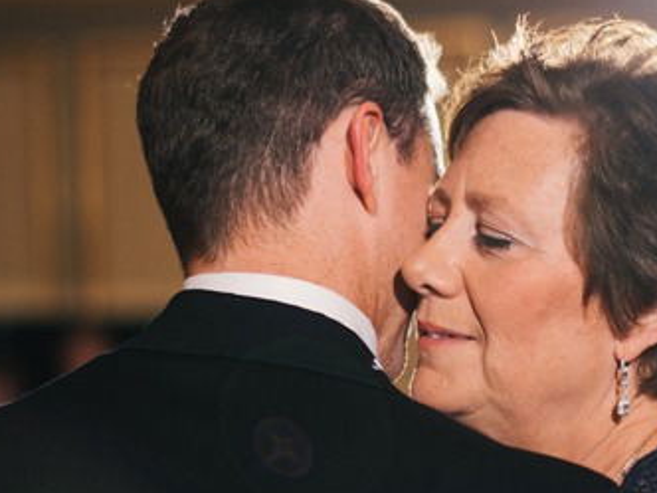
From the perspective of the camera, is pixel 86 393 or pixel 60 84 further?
pixel 60 84

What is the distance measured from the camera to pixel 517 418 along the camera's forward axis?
155 cm

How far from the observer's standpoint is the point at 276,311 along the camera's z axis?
1234 mm

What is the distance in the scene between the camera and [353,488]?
45.3 inches

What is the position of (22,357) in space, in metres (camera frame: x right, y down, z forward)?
(-1.53, 0.56, 7.48)

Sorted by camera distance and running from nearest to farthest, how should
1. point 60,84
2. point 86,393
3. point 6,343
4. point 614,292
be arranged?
point 86,393 < point 614,292 < point 6,343 < point 60,84

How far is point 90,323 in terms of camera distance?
7.40 m

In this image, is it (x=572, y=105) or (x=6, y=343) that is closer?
(x=572, y=105)

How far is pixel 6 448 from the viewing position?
1217mm

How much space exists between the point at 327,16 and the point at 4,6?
782cm

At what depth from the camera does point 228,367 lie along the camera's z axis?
121 cm

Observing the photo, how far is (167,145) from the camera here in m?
1.31

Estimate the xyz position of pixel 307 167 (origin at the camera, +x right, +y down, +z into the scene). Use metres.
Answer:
(-0.02, -0.07, 1.28)

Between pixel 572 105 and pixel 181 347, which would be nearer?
pixel 181 347

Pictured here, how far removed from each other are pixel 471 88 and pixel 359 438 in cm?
59

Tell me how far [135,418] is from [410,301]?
41cm

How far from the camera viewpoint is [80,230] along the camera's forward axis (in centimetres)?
861

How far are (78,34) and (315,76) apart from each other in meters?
7.74

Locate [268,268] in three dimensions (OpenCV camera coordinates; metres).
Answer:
(-0.05, 0.02, 1.27)

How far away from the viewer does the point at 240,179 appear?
128 centimetres

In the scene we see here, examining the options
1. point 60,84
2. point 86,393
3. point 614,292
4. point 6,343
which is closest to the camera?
point 86,393

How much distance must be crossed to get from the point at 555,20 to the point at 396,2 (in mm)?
962

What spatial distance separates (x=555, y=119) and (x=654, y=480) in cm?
39
